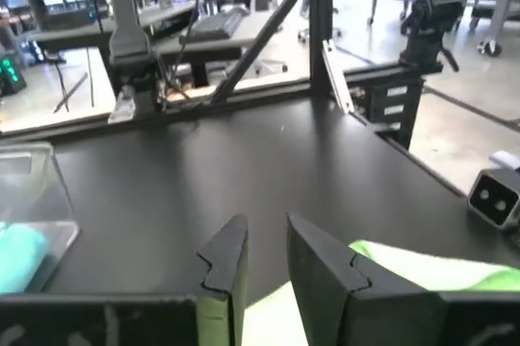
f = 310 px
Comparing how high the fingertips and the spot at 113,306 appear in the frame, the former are higher.
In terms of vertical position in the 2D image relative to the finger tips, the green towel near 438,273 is further down.
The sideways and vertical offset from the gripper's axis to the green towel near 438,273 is 157 millimeters to the right and 110 millimeters down.
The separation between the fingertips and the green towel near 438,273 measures 226 millimeters.
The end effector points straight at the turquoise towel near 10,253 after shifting 242 millimeters to the left and 125 millimeters down.
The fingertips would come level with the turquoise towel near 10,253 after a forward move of 169 millimeters.
